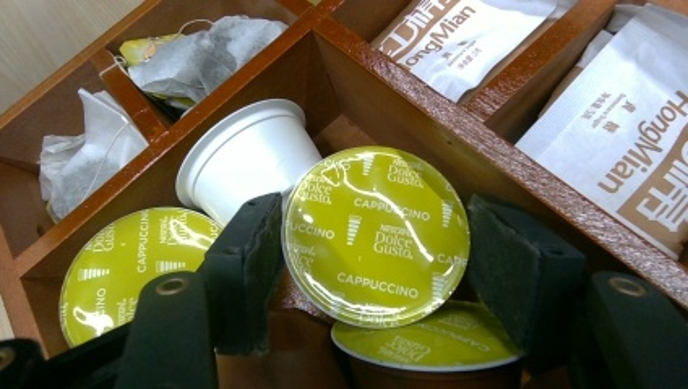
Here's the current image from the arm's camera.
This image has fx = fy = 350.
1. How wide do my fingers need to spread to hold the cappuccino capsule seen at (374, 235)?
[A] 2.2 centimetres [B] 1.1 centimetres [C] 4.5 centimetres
[C]
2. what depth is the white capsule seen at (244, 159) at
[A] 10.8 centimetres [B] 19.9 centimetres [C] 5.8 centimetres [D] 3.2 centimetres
[A]
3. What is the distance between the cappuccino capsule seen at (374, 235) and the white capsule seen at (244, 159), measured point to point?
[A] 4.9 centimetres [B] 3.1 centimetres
[A]
